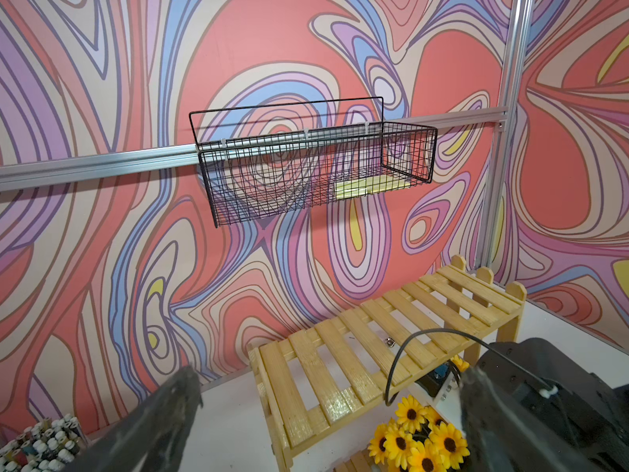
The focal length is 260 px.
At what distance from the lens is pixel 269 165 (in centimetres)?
53.1

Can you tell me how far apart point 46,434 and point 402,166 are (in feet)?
2.405

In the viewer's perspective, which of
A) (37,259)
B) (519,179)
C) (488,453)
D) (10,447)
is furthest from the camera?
(519,179)

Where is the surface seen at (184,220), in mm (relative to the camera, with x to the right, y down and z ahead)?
(-241, -27, 502)

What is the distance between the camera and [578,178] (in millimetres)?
586

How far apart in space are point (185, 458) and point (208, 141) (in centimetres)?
49.9

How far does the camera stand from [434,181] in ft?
2.326

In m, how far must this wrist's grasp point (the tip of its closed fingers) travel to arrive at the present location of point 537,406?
0.192

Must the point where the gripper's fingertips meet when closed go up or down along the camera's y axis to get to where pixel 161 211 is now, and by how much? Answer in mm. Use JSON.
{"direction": "up", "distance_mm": 90}

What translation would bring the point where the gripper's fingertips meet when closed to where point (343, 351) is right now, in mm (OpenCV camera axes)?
(25, 57, 165)

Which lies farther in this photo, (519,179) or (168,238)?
(519,179)

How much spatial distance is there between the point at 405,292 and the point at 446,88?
54.9 centimetres

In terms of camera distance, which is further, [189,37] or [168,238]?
[168,238]

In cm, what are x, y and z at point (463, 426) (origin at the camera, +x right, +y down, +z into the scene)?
(5.2, 6.2, 9.1)

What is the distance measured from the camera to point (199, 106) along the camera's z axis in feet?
1.496

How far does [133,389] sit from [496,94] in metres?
1.078

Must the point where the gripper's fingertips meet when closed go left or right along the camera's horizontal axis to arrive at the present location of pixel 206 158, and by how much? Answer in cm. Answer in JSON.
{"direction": "left", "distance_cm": 18.3}

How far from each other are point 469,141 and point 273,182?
1.806ft

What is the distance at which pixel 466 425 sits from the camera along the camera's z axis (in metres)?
0.088

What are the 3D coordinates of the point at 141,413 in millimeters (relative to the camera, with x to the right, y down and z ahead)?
(-47, 45, 74)

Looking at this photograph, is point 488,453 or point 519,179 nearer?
point 488,453

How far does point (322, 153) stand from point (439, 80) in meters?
0.342

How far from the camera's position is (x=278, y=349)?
0.270 metres

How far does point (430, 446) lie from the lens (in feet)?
0.935

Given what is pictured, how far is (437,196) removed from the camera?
72.8 centimetres

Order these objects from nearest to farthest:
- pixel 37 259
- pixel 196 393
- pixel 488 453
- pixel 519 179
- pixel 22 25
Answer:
1. pixel 488 453
2. pixel 196 393
3. pixel 22 25
4. pixel 37 259
5. pixel 519 179

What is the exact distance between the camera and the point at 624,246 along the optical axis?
1.774 ft
